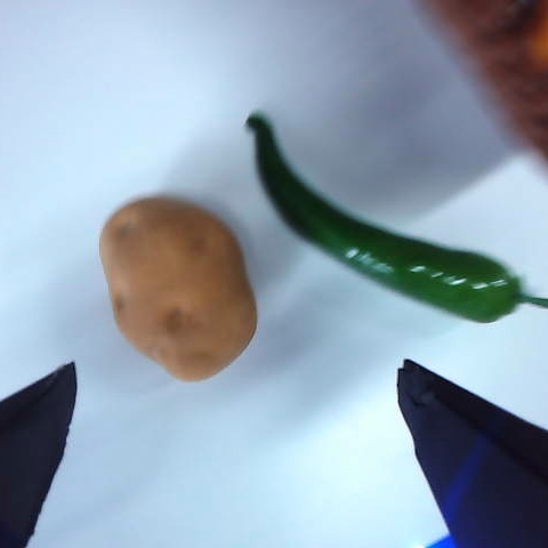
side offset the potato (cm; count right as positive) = -2.2
